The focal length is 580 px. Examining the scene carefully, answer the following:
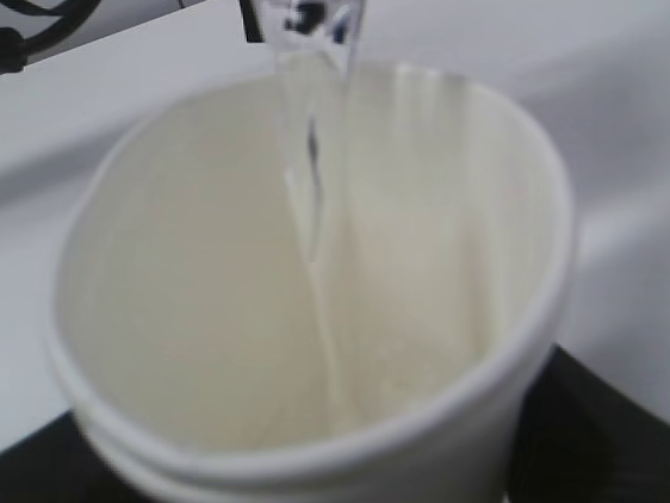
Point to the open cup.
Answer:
[316, 304]

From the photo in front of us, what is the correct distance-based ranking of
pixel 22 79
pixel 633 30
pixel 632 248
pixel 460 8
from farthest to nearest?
pixel 22 79 → pixel 460 8 → pixel 633 30 → pixel 632 248

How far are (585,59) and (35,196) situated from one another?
38.3 cm

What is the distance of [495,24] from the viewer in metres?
0.436

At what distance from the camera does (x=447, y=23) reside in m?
0.461

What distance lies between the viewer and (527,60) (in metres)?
0.383

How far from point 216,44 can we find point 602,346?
46.8cm

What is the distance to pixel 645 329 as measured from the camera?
0.704ft

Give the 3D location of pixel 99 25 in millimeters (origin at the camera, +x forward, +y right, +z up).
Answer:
(676, -271, 261)

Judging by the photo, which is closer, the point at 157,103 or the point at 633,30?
the point at 633,30

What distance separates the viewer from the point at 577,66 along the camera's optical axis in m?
0.360

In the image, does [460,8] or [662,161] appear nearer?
[662,161]

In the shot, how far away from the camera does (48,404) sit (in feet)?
0.872

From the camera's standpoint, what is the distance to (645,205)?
10.19 inches

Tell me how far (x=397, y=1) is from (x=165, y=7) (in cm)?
30.5

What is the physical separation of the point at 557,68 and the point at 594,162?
0.104 metres

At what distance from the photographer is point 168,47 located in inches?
23.21

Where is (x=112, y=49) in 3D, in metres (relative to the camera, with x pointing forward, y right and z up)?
(0.630, -0.238, 0.217)
